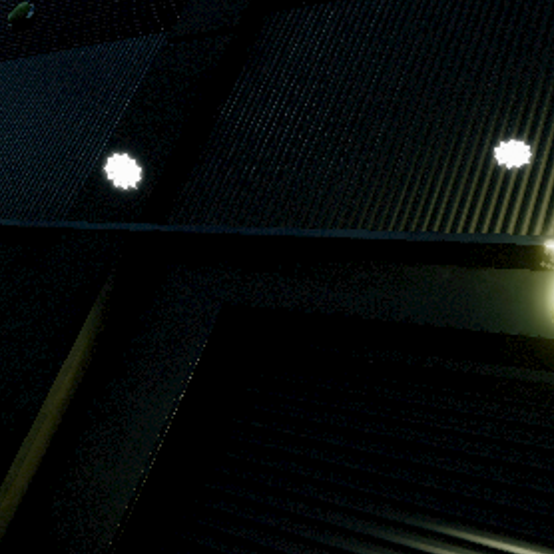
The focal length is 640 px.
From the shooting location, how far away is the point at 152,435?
4.60 meters

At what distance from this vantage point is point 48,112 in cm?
808

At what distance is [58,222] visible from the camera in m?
6.20

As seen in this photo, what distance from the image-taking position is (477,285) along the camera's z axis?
4324mm

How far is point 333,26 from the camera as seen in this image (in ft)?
21.9

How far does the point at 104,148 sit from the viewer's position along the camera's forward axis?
7114 millimetres

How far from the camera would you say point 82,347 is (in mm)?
5216

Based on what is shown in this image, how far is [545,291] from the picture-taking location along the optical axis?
4113 mm

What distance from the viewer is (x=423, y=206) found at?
4.91m
